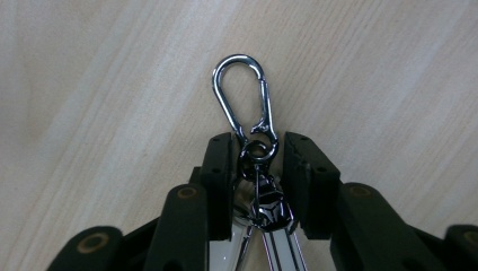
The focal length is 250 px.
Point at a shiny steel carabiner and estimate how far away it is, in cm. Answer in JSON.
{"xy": [263, 128], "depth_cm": 10.0}
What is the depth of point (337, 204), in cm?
6.7
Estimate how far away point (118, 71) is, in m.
0.105
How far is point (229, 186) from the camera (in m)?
0.075
